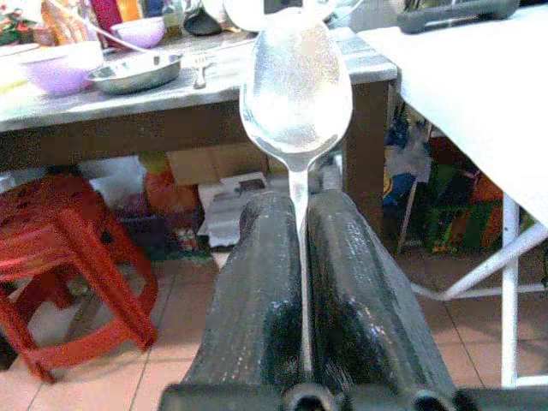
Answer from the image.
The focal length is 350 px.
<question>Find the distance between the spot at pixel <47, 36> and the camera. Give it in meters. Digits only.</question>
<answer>1.007</answer>
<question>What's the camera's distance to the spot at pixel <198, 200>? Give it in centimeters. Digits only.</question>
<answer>122.0</answer>
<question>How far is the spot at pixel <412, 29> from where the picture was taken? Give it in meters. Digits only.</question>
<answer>0.639</answer>
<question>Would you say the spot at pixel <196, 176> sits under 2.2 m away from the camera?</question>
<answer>yep</answer>
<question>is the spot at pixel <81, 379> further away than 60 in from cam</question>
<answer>nope</answer>
